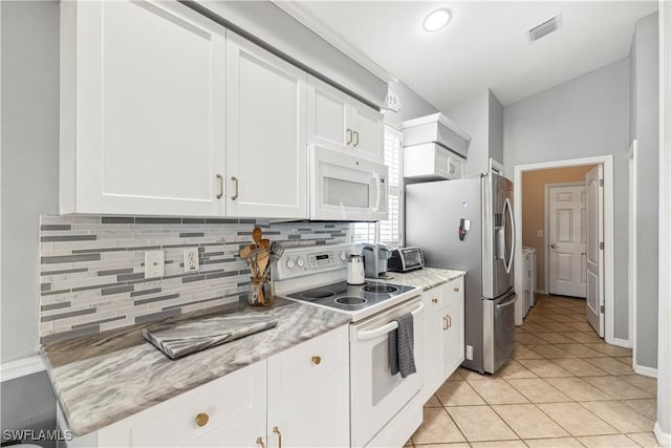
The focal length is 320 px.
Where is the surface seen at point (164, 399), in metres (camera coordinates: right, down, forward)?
(-0.42, 0.43, 0.78)

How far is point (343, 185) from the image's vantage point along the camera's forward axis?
6.03 feet

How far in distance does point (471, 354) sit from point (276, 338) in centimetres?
225

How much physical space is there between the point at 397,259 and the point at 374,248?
379mm

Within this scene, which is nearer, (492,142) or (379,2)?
(379,2)

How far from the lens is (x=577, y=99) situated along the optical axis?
148 inches

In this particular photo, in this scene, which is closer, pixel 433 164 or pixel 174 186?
pixel 174 186

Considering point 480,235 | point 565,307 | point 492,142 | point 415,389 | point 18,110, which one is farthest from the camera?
point 565,307

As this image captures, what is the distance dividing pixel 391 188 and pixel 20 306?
8.36ft

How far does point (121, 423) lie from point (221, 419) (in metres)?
0.27

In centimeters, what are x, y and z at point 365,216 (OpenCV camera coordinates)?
(19, -5, 200)

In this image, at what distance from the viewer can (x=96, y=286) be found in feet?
3.94

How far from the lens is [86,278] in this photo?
1.18m

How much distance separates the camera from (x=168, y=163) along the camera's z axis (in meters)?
1.10

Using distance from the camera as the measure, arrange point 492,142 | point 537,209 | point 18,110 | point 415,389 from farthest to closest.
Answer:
point 537,209, point 492,142, point 415,389, point 18,110

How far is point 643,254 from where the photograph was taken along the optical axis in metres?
2.78

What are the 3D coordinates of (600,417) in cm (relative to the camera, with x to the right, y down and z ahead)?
(178, 130, 213)

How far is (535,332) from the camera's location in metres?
3.78

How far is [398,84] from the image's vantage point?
307 centimetres

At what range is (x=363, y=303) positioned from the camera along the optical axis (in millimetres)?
1616

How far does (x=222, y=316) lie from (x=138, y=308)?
33cm

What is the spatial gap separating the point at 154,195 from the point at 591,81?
4683 millimetres

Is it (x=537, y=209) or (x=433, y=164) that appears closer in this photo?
(x=433, y=164)
